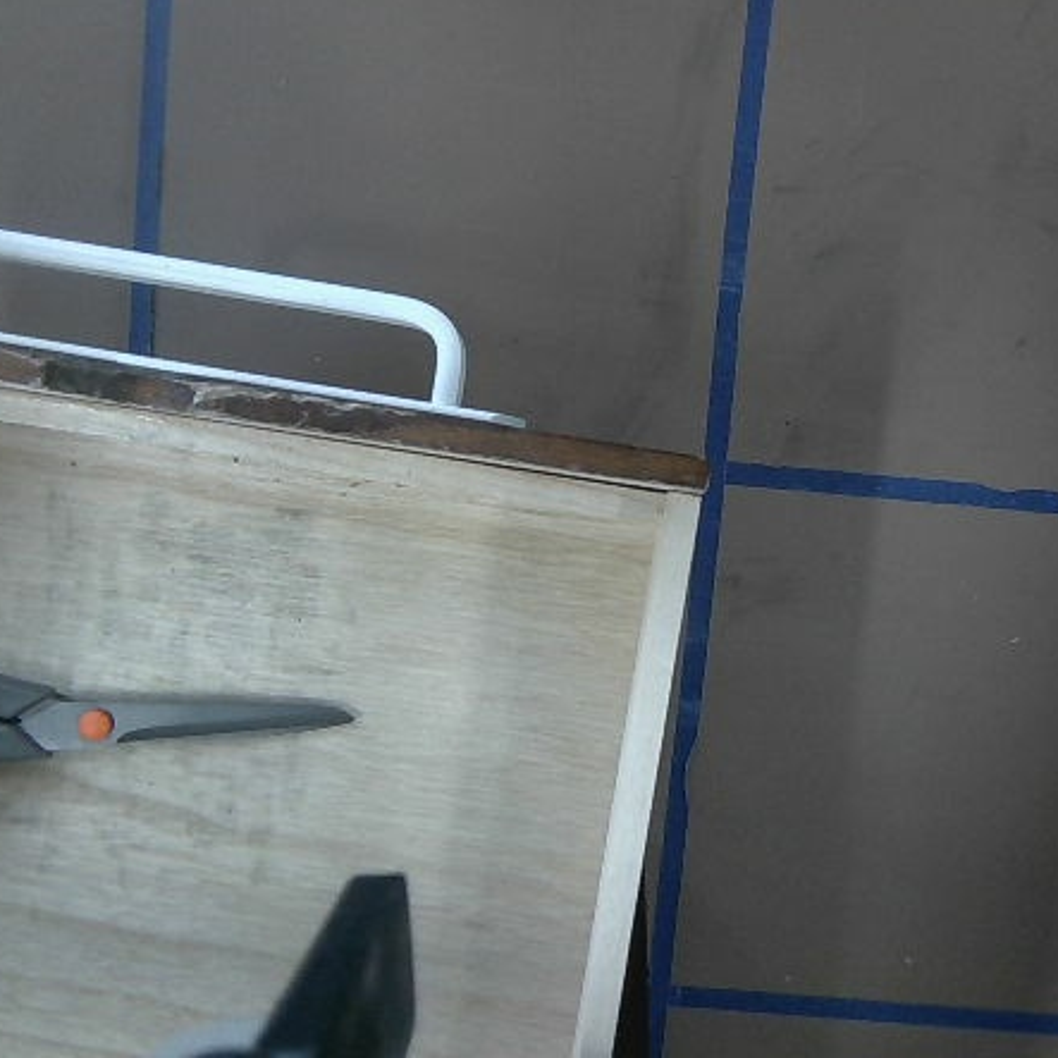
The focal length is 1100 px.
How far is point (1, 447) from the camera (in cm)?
34.4
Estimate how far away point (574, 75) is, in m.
0.457
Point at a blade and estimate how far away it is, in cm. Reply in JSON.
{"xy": [65, 724], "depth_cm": 33.6}
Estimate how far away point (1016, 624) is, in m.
0.486
